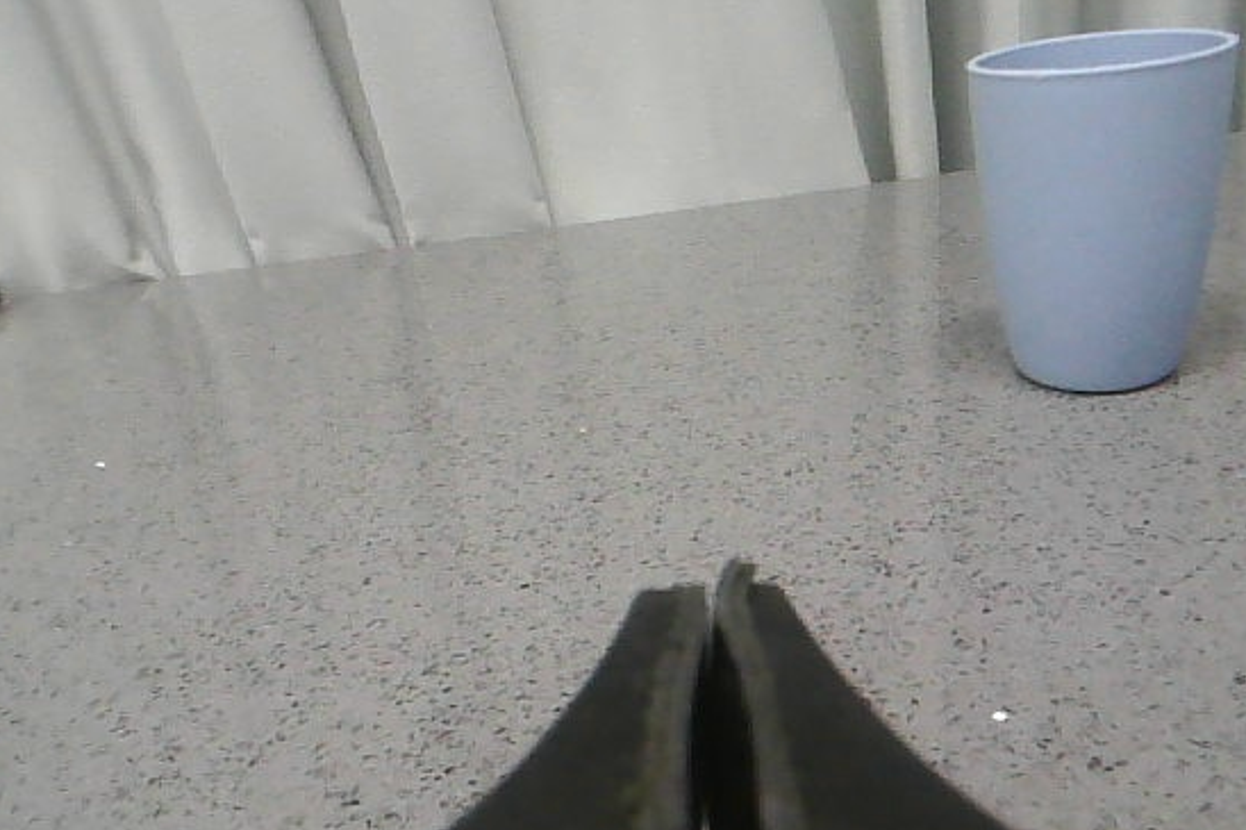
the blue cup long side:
12 cm
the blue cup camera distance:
33 cm
